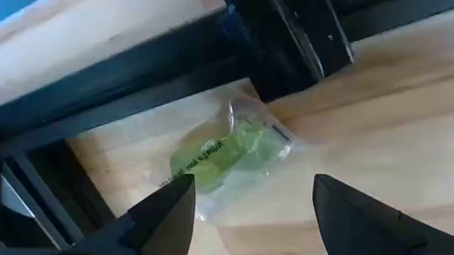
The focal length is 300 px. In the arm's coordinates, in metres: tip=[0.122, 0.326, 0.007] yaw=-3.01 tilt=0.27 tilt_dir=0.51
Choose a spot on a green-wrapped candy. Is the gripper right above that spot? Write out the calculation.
Green-wrapped candy: pixel (229, 153)
Where the gripper would land: (264, 171)
Error right in the picture ≈ -0.013 m
Error up in the picture ≈ 0.008 m
Picture right, in the arm's axes = (cos(yaw), sin(yaw)) = (cos(-3.01), sin(-3.01)) = (-0.991, -0.131)
Picture up, in the arm's axes = (-sin(yaw), cos(yaw)) = (0.131, -0.991)
Move = error right × picture right + error up × picture up = -0.013 × (-0.991, -0.131) + 0.008 × (0.131, -0.991) = (0.014, -0.006) m
Target = tip + move = (0.122, 0.326) + (0.014, -0.006) = (0.136, 0.320) m
Distance to move = √(0.014² + (-0.006)²) = 0.015 m
Lined up (within 0.02 m)? 0.015 < 0.02, so yes
